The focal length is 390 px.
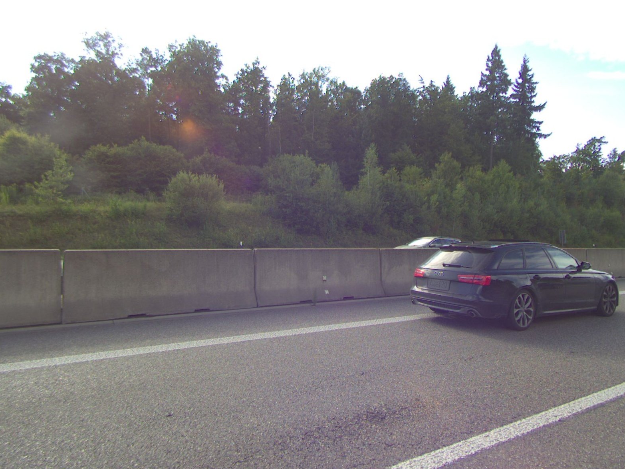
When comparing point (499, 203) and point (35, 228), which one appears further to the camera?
point (499, 203)

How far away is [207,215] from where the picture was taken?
96.6 ft

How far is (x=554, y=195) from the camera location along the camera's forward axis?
226 ft

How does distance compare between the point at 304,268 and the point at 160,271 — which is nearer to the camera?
the point at 160,271

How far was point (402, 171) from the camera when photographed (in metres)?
55.7

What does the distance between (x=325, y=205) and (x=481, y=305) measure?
30565 millimetres

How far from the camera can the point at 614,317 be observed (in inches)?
310

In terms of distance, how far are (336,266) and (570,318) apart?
4.74 meters

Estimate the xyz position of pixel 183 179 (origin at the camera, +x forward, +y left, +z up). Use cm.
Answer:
(2949, 984, 399)

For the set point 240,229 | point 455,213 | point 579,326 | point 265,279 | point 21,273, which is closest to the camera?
point 21,273

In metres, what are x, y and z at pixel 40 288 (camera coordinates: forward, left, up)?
(6.22, 4.44, -0.84)

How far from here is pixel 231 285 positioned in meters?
7.99

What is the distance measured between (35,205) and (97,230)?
4.22 metres

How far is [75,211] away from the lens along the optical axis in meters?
26.5

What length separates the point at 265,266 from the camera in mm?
8419

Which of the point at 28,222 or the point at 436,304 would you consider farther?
the point at 28,222

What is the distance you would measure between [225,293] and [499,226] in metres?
49.6

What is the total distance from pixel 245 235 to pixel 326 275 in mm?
22460

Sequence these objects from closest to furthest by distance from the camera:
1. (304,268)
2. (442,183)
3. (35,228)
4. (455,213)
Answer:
(304,268) → (35,228) → (455,213) → (442,183)

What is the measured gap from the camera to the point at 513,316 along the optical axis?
671 centimetres

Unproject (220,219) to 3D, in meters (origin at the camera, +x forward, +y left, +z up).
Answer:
(31.65, 7.48, 1.16)

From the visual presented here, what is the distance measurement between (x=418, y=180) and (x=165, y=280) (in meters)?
51.3

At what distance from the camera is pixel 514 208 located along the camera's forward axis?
4995cm
